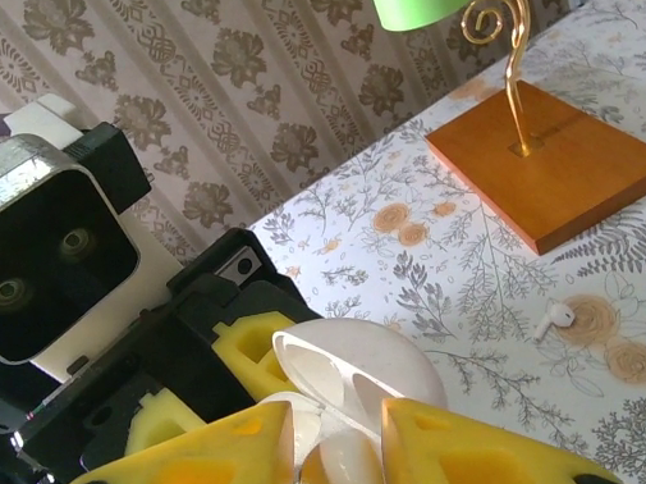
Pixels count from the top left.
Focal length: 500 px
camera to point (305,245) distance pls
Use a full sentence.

Point (305,245) lies at roughly 21.2 inches from the camera.

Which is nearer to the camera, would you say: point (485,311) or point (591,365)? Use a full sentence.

Of point (591,365) and point (485,311), the one nearer the lens is point (591,365).

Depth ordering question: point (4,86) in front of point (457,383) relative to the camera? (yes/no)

no

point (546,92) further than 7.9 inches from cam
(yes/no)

yes

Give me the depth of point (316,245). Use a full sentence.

Measured from the camera, point (316,245) is 20.8 inches away.

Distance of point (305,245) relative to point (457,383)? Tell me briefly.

Straight-line distance, point (457,383) to point (305,245): 9.7 inches.

